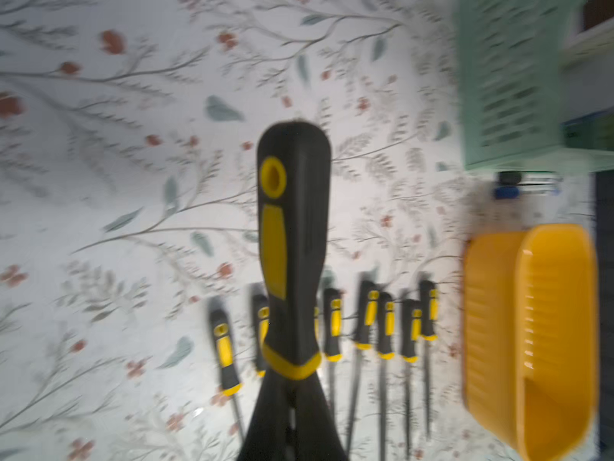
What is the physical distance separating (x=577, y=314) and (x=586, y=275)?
0.154 feet

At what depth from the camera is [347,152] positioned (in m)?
0.252

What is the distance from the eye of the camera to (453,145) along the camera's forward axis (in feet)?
1.059

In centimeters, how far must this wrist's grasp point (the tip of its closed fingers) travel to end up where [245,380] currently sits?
13.4

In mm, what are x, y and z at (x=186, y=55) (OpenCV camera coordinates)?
(-91, -122, 185)

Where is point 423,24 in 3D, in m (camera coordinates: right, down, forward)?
(0.128, -0.216, 0.300)

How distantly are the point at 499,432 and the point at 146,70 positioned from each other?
1.495 feet

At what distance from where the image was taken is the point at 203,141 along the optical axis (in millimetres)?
191

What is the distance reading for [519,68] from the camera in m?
0.279

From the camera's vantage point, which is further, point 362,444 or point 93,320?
point 362,444

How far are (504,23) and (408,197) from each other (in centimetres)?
19.5

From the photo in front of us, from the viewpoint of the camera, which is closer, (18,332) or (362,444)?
(18,332)

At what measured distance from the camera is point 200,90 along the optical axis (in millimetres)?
190

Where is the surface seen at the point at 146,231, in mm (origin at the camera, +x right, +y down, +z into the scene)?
(-113, 0, 173)

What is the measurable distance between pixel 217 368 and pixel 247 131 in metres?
0.177

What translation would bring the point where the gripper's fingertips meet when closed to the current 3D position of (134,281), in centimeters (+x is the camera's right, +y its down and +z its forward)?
(-11.2, -1.7, 7.4)

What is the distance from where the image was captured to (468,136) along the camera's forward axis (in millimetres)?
325

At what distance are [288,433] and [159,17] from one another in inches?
9.61

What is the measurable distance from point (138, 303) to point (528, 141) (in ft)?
1.241

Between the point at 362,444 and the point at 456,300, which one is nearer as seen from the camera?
the point at 362,444

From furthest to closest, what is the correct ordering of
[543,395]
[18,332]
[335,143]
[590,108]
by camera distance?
[543,395] > [590,108] > [335,143] > [18,332]

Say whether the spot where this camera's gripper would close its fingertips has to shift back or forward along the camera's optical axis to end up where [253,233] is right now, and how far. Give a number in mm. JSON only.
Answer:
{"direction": "forward", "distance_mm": 114}

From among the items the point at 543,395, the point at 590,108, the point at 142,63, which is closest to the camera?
the point at 142,63

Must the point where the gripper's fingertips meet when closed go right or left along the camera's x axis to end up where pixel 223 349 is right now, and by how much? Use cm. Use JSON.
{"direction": "left", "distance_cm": 5.4}

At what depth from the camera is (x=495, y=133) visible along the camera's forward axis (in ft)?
0.993

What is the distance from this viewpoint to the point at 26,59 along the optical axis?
0.143 meters

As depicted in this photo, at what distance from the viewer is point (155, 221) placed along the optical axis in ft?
0.576
